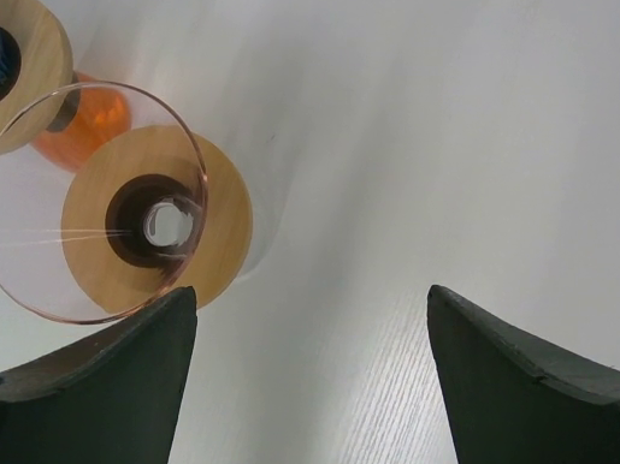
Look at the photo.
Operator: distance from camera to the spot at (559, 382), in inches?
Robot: 2.9 in
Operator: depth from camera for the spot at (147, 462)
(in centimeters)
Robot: 10.6 cm
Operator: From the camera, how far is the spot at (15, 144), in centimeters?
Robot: 23.6 cm
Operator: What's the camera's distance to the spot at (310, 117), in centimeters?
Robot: 44.0 cm
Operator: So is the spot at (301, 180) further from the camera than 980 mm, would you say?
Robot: no
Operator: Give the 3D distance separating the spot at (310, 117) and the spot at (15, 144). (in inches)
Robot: 10.2 in
